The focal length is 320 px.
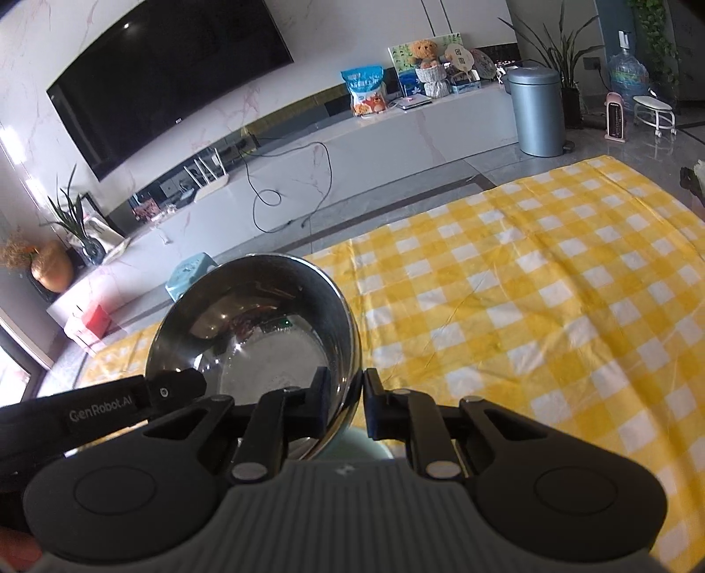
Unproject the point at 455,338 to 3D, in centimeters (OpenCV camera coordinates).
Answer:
(10.6, 4.0, 31.0)

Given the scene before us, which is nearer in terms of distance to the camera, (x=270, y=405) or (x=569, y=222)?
(x=270, y=405)

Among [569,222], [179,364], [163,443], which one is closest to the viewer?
[163,443]

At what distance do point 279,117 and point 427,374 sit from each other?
1535 millimetres

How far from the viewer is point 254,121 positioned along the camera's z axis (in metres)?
1.41

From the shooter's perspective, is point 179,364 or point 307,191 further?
point 307,191

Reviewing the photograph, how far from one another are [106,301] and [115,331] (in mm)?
253

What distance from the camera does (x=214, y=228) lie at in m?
1.46

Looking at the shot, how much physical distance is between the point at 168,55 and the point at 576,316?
1674 mm

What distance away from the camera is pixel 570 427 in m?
0.20

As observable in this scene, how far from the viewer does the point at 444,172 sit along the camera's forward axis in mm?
1354

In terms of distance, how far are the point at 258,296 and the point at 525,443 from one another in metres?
0.15

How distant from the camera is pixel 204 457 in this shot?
6.1 cm

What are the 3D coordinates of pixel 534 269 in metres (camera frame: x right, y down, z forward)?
(0.210, -0.032, 0.328)

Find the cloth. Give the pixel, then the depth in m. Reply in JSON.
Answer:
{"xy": [529, 309], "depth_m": 0.298}

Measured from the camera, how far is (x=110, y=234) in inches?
60.34

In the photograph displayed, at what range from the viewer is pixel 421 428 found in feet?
0.24

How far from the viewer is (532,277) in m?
0.32
